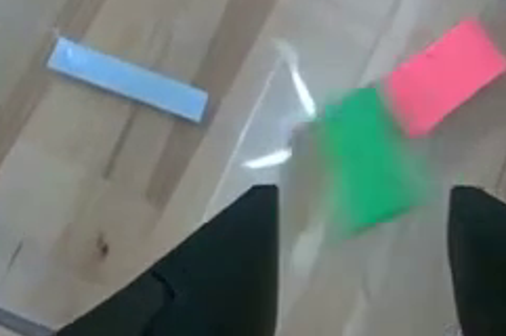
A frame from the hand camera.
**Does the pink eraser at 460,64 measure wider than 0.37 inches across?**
Yes.

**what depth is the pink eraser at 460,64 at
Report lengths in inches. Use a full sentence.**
The z-distance from the camera to the pink eraser at 460,64 is 8.5 inches.

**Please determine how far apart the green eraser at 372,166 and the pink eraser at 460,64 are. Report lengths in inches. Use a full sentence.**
Measured point to point, the green eraser at 372,166 and the pink eraser at 460,64 are 1.8 inches apart.

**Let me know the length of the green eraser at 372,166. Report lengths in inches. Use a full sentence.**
The estimate for the length of the green eraser at 372,166 is 1.5 inches.

